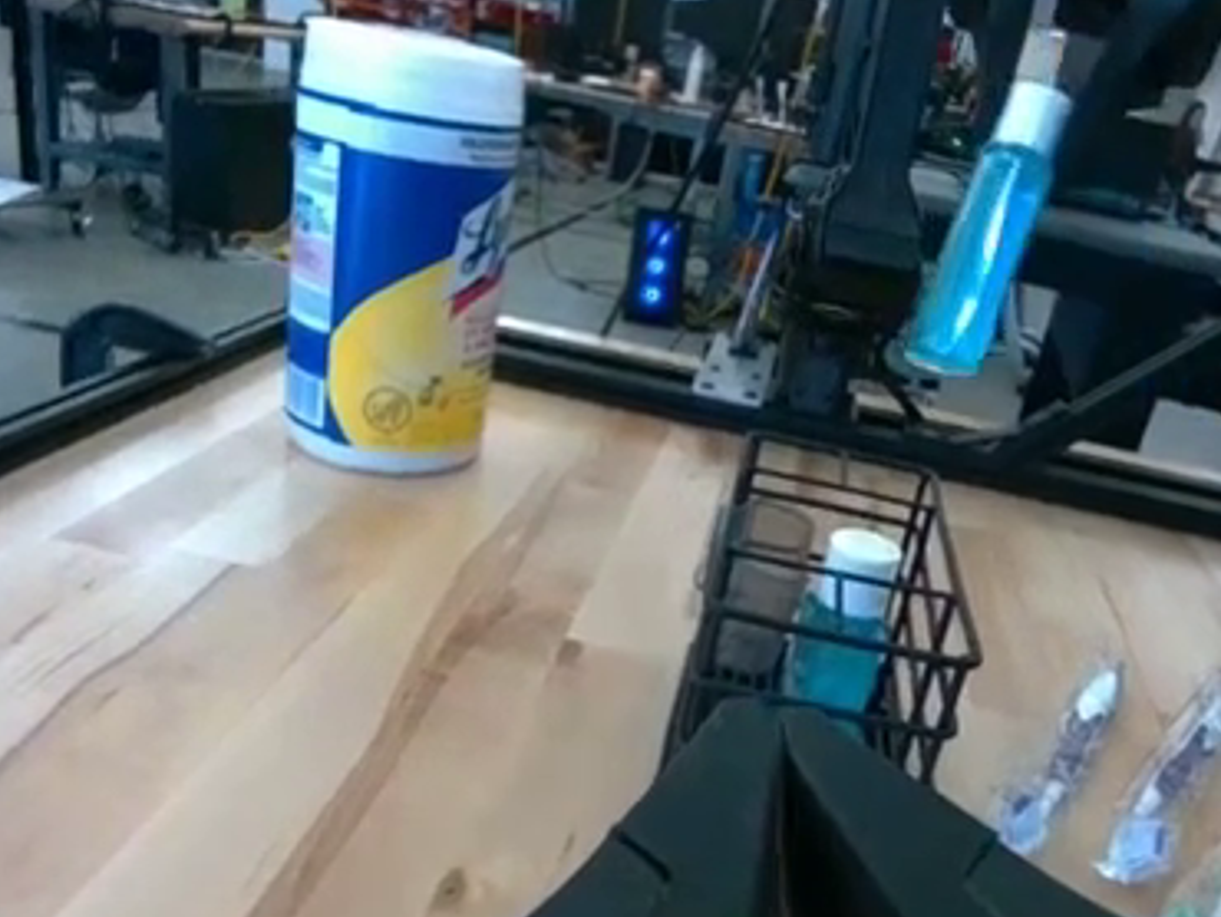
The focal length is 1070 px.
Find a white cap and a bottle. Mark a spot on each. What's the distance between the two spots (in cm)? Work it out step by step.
White cap: pixel (859, 549), depth ≈ 38.1 cm
Bottle: pixel (1014, 169), depth ≈ 35.3 cm
Offset in the image plane ≈ 13.4 cm
Depth offset = 38.1 − 35.3 = 2.8 cm
Straight-line distance = √(offset in the image plane² + depth offset²) = √(13.4² + 2.8²) = 13.7 cm
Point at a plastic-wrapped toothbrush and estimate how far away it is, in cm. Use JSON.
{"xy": [1031, 809], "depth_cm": 46.1}
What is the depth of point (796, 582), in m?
0.405
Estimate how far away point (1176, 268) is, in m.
1.076
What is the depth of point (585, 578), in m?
0.579
